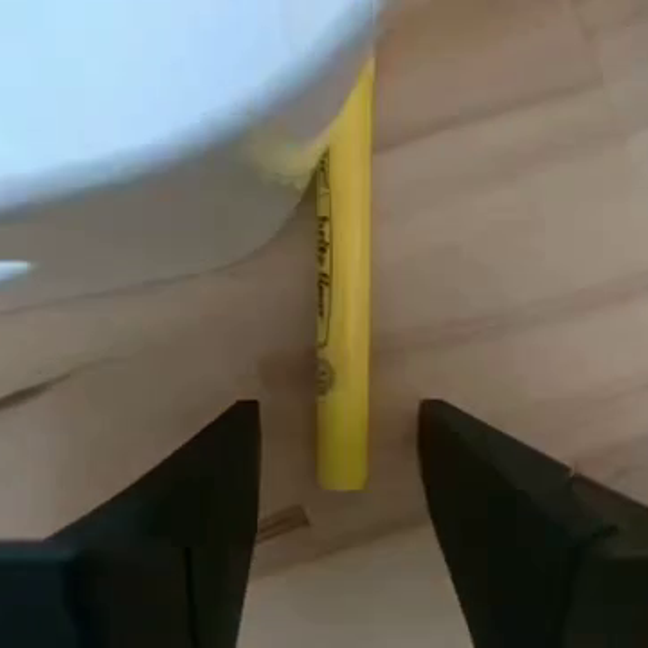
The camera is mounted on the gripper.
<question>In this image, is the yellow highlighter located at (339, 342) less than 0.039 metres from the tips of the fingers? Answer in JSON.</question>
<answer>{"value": true}</answer>
